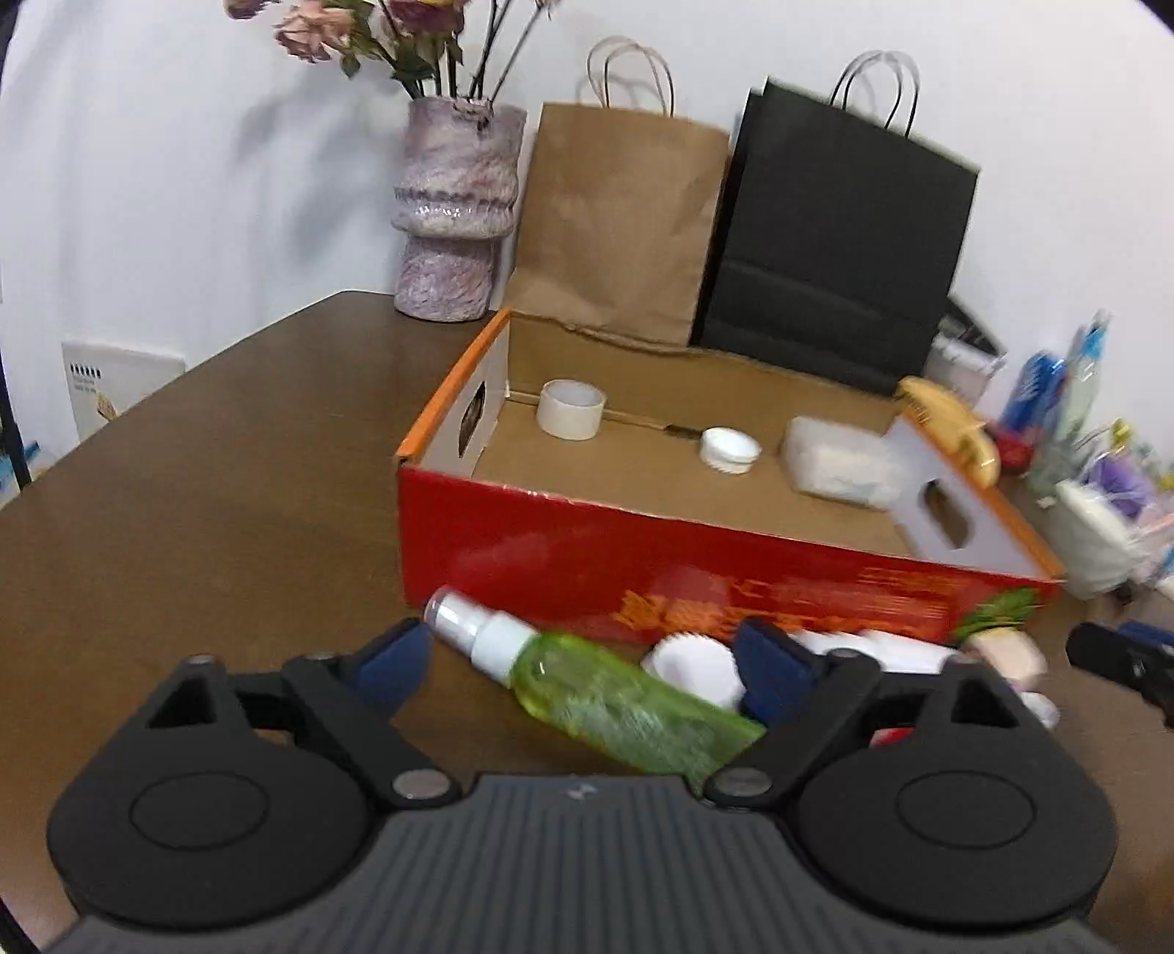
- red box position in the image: <660, 557>
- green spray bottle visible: Yes
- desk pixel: <221, 499>
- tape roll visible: Yes
